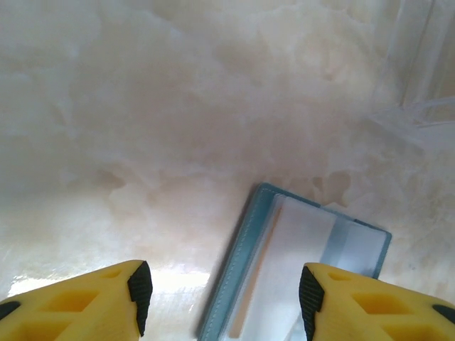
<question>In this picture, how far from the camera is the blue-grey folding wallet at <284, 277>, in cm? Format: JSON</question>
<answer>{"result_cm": 18}</answer>
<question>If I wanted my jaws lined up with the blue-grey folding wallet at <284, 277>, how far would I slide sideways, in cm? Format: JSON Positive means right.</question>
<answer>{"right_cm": 4}</answer>
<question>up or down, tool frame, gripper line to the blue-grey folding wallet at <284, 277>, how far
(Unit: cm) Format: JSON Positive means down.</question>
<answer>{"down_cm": 7}</answer>
